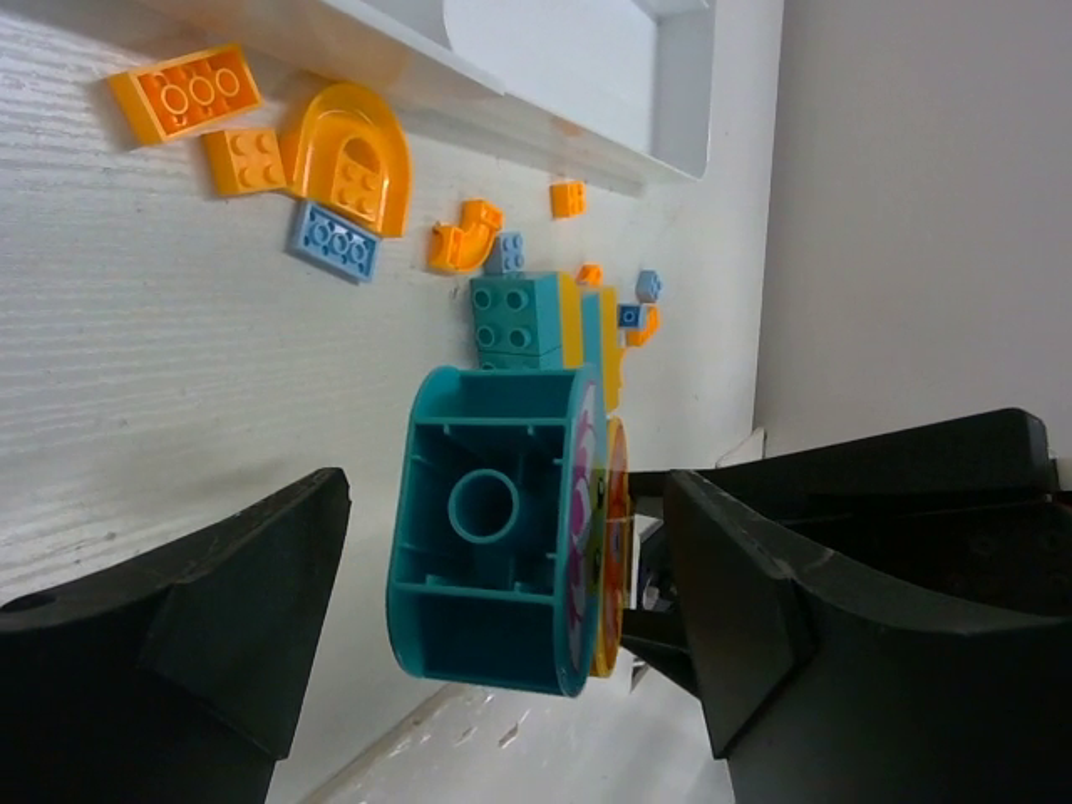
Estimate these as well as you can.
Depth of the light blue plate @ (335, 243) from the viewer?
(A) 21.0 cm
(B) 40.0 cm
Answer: (A) 21.0 cm
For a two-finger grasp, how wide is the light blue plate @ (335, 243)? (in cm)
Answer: 1.8 cm
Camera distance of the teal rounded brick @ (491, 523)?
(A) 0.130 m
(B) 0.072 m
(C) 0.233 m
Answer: (A) 0.130 m
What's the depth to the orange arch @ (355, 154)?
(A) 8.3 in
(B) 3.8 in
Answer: (A) 8.3 in
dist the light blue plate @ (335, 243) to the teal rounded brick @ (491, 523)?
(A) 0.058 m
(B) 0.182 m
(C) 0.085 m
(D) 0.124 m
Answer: (D) 0.124 m
